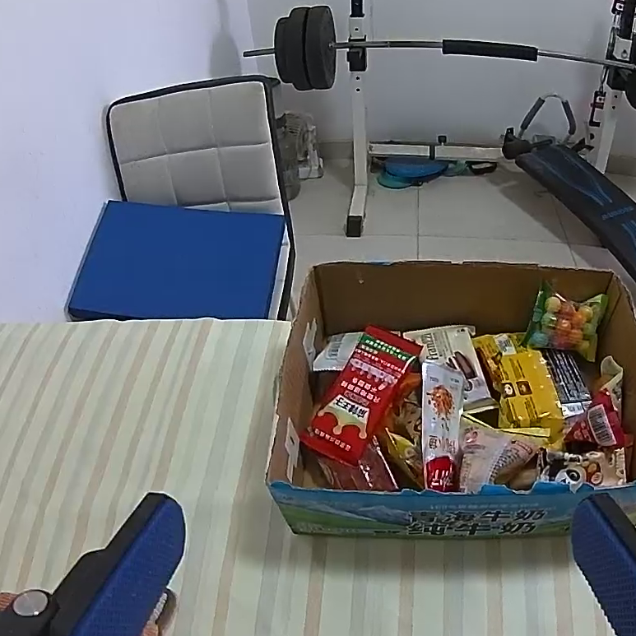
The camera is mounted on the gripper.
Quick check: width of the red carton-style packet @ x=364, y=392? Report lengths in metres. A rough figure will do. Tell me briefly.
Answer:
Edge to edge, the red carton-style packet @ x=364, y=392 spans 0.06 m.
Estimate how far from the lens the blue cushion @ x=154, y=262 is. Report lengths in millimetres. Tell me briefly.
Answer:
The blue cushion @ x=154, y=262 appears at a camera distance of 972 mm.
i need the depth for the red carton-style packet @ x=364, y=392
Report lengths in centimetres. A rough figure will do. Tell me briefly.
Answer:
The red carton-style packet @ x=364, y=392 sits 48 cm from the camera.
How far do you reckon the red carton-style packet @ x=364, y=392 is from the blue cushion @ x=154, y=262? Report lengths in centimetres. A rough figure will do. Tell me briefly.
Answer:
distance from the red carton-style packet @ x=364, y=392 to the blue cushion @ x=154, y=262 is roughly 71 cm
